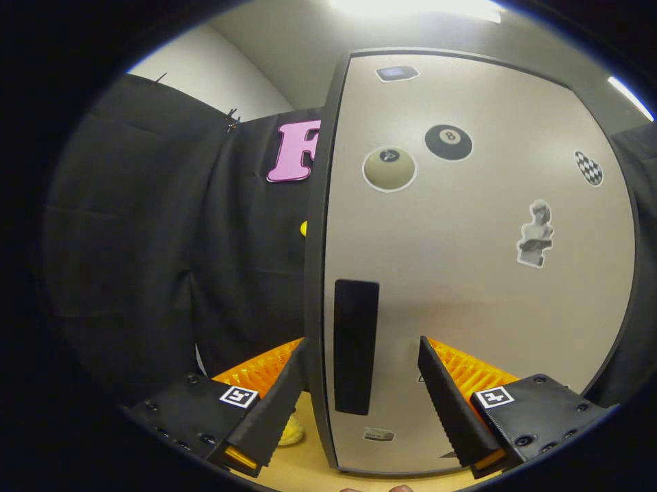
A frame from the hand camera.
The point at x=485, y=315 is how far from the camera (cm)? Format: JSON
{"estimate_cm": 13.1}

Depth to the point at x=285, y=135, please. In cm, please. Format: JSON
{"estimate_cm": 99.3}

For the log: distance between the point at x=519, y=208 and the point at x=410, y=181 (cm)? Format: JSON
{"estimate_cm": 9.9}

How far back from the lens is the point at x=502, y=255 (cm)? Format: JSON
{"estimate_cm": 13.1}

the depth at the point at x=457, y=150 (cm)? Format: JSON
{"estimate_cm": 14.9}

